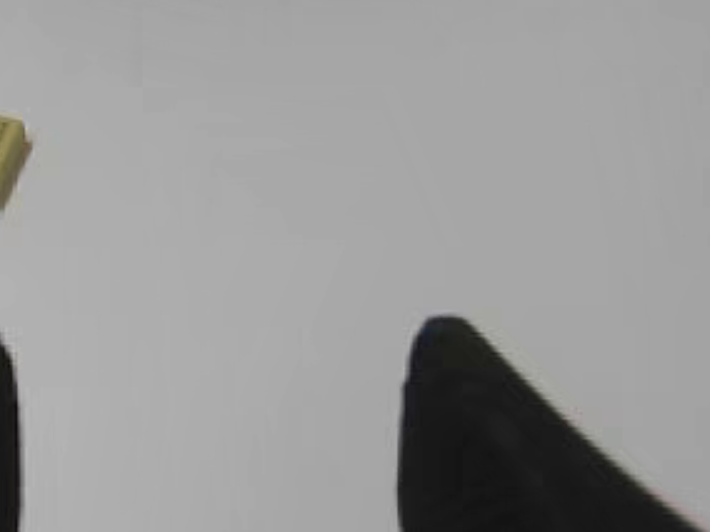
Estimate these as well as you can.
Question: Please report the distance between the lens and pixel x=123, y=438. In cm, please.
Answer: 35.8

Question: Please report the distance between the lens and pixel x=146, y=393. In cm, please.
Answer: 36.6

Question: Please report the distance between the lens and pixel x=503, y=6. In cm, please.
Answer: 46.2

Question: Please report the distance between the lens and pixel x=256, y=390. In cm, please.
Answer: 36.9

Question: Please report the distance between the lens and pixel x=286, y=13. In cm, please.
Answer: 45.6

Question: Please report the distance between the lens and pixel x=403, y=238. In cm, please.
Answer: 40.2

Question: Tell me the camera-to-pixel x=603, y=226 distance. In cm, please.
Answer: 40.9

